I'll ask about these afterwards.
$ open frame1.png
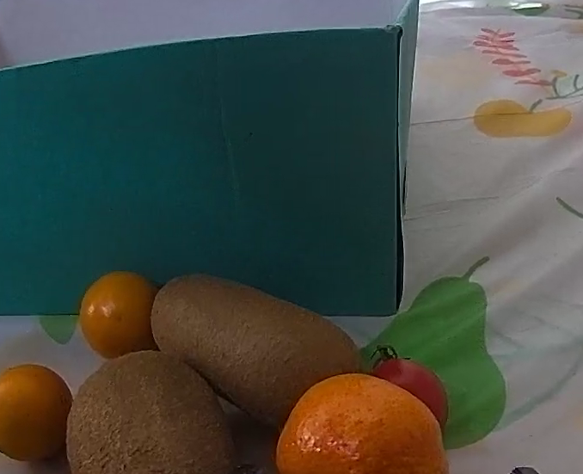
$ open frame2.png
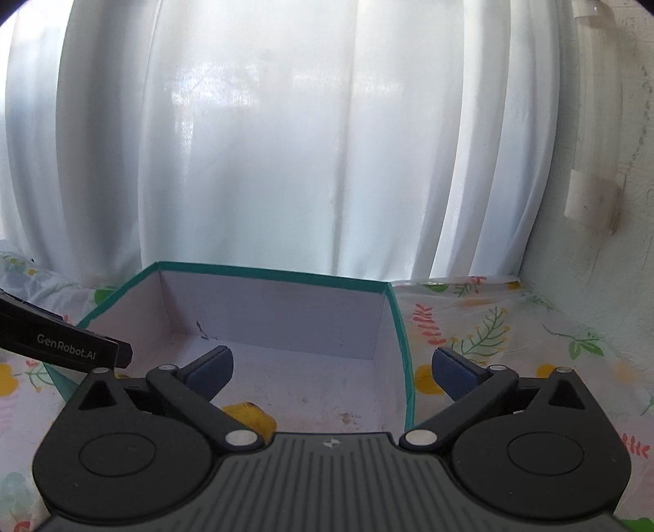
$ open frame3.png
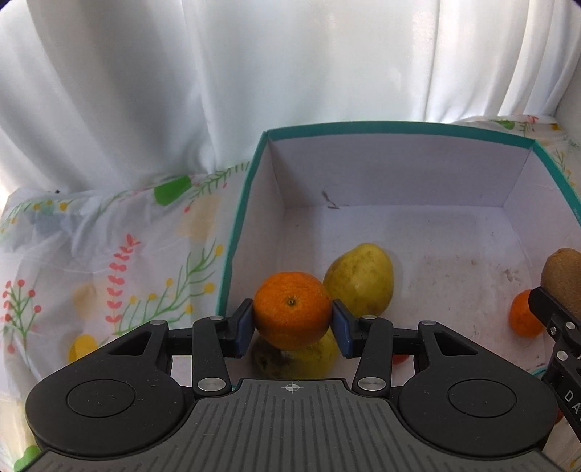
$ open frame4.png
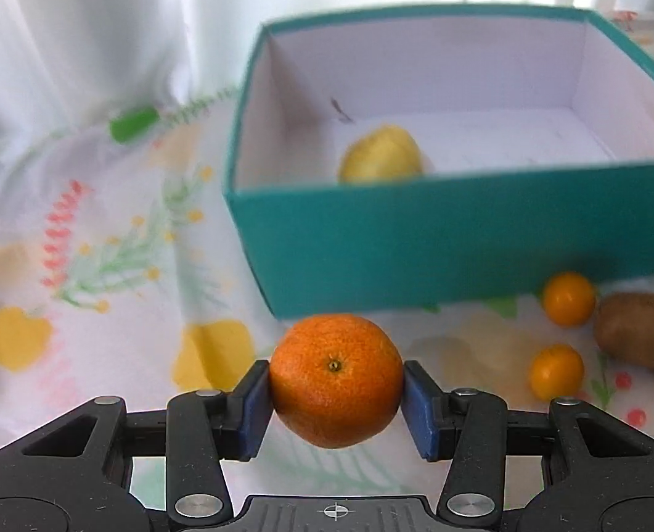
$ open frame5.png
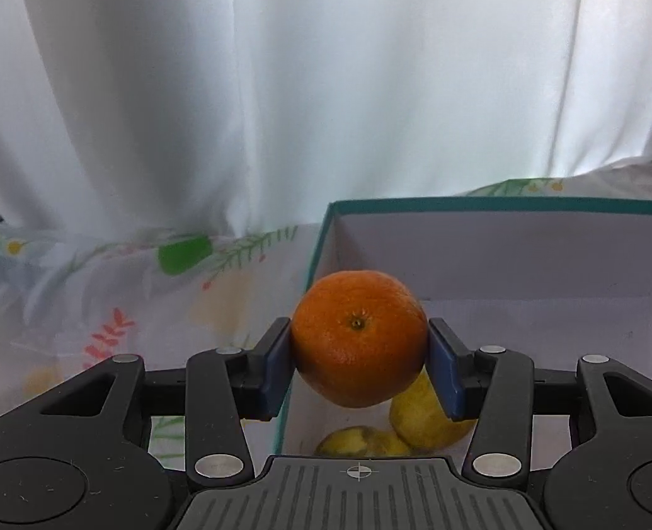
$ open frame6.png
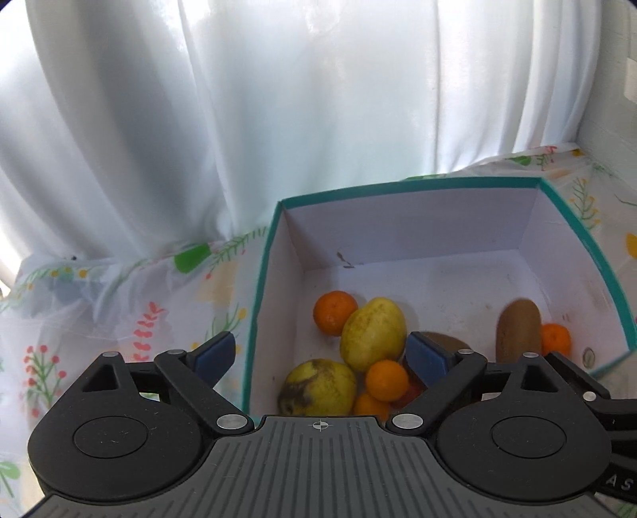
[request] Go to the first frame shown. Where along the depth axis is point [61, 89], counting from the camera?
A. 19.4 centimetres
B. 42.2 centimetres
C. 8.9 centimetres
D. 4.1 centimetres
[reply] A
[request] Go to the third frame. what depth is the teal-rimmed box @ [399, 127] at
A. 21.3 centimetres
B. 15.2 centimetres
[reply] A
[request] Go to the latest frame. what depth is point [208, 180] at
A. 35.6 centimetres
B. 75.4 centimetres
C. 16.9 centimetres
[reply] A
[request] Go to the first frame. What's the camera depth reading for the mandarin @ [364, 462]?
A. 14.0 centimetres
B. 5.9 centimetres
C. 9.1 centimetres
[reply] A
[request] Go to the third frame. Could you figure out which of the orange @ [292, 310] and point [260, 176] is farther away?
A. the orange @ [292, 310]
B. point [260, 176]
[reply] B
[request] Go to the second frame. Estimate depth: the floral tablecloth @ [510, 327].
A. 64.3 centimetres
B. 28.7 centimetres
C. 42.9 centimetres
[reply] C
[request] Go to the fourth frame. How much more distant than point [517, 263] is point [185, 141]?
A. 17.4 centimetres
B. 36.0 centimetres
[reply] A
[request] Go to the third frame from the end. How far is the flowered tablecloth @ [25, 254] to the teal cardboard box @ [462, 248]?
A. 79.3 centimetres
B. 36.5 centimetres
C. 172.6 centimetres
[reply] B
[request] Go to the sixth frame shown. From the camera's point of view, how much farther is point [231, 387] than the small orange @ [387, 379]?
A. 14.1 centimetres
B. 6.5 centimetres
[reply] B
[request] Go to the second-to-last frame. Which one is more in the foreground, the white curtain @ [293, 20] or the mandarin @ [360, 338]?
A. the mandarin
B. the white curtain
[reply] A
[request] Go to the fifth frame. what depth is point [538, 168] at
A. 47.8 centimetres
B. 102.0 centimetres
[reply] A
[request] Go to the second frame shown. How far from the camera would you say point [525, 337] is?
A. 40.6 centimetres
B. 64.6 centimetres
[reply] A
